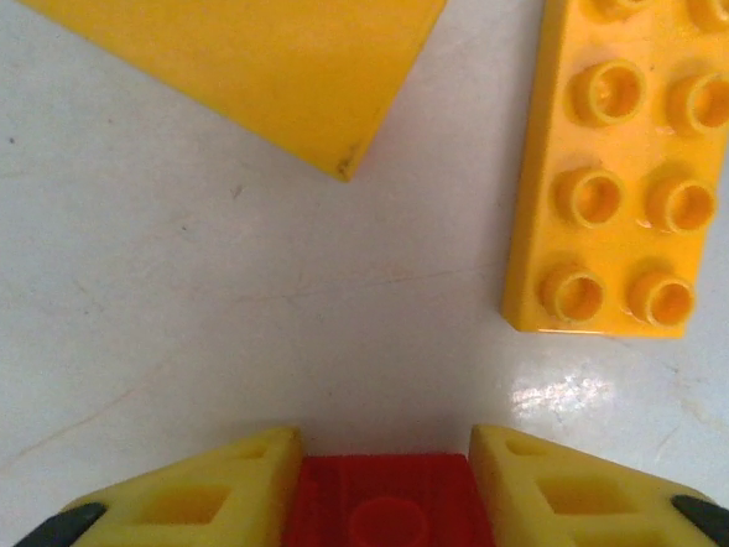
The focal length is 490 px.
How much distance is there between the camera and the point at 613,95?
74mm

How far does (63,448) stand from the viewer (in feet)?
0.298

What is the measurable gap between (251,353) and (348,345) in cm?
1.8

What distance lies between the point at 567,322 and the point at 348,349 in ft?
0.127

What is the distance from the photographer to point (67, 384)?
88 mm

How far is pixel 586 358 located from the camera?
0.095m

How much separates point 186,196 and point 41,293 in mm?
30

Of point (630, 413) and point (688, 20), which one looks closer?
point (688, 20)

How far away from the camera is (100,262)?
0.084m

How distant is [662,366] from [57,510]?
12.2 cm

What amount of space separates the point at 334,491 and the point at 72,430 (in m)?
0.050

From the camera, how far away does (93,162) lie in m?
0.080

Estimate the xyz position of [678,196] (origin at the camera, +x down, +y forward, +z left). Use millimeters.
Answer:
(-13, 79, -52)

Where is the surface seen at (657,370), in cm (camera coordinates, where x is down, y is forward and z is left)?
(2.0, 9.7, -6.0)

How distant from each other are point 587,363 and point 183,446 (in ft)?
0.262

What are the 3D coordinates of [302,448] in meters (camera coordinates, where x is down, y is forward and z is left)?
(0.034, 0.094, 0.012)

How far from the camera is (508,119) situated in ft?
0.273

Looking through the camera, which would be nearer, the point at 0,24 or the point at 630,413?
the point at 0,24

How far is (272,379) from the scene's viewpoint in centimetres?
9.1

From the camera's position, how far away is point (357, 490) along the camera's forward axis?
86 millimetres

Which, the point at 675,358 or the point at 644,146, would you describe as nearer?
the point at 644,146
